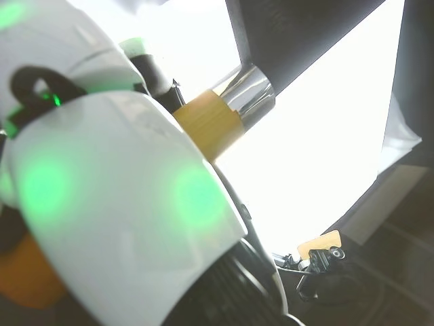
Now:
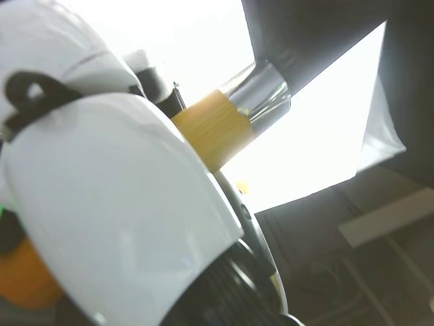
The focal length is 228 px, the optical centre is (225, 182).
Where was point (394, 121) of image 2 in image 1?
[406, 117]
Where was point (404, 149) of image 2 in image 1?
[420, 140]
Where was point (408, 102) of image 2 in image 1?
[420, 95]
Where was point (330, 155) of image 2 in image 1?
[358, 168]
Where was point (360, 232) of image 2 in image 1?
[361, 228]
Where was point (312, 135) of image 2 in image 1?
[343, 154]
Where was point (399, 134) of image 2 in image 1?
[412, 128]
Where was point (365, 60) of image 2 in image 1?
[384, 65]
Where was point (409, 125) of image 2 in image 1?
[422, 117]
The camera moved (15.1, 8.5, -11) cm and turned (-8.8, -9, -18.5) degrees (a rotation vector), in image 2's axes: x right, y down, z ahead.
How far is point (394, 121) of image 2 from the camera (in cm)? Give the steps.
Match in image 1: (406, 117)
Lens distortion: too large to triangulate
Depth ≈ 57.6 cm
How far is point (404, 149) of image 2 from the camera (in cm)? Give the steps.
Match in image 1: (420, 140)
Lens distortion: too large to triangulate
Depth ≈ 61.7 cm
